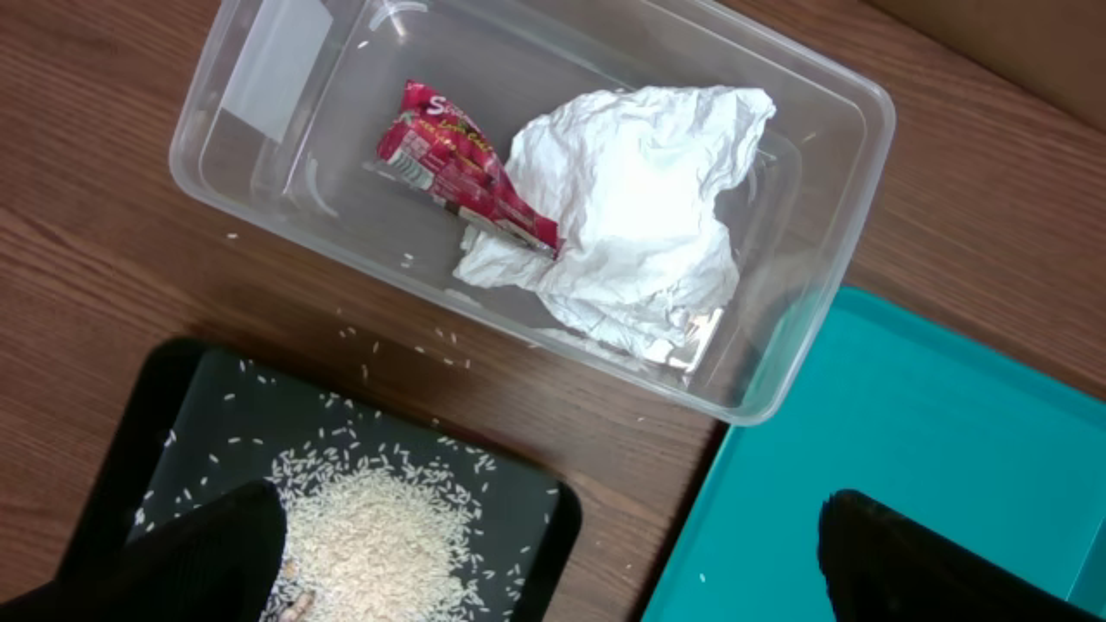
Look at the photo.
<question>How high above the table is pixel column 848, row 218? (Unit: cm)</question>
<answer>~10.4 cm.</answer>
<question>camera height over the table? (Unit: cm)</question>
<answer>~37.4 cm.</answer>
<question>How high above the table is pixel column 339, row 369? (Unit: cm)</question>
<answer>~0.0 cm.</answer>
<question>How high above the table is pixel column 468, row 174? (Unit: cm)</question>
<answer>~3.4 cm.</answer>
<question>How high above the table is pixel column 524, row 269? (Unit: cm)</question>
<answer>~2.7 cm.</answer>
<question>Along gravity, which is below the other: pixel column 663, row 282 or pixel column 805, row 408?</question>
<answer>Pixel column 805, row 408.</answer>
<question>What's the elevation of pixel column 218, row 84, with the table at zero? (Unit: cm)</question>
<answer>~9.6 cm.</answer>
